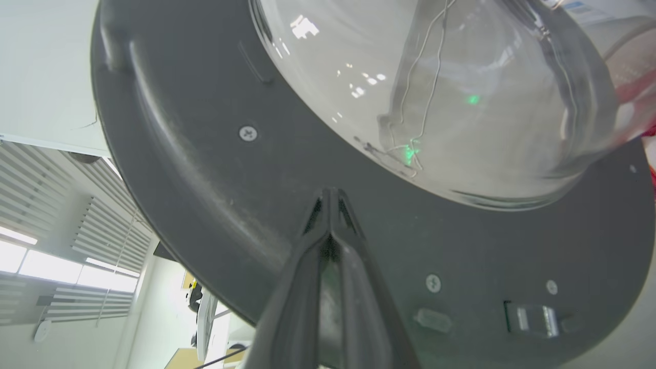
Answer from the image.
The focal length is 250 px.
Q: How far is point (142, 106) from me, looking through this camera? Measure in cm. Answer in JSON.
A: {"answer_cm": 14.1}
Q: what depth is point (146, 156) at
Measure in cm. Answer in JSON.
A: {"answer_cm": 13.3}
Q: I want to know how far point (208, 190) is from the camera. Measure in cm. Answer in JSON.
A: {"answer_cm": 13.1}
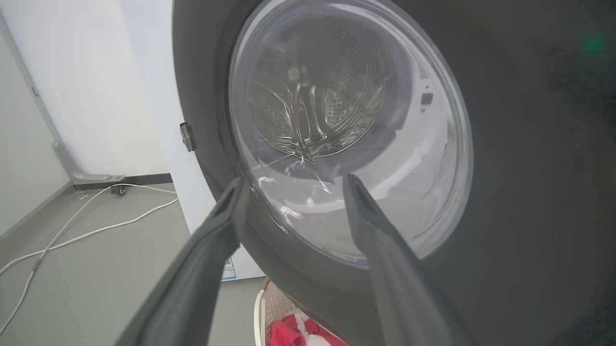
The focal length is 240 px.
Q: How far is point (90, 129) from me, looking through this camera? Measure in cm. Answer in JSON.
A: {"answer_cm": 94.2}
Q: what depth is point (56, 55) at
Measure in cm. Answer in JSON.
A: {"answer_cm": 79.0}
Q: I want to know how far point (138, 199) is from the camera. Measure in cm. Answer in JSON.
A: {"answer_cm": 101.2}
